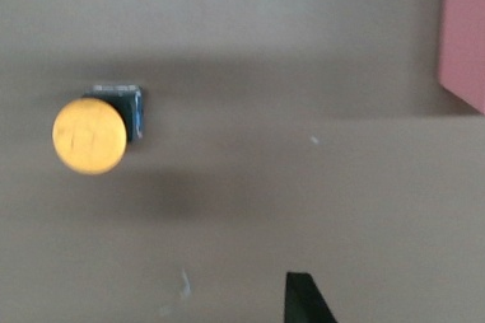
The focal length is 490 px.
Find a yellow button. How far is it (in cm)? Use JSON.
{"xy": [88, 129], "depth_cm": 25.2}
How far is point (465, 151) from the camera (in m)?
0.33
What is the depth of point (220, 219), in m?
0.35
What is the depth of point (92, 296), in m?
0.36
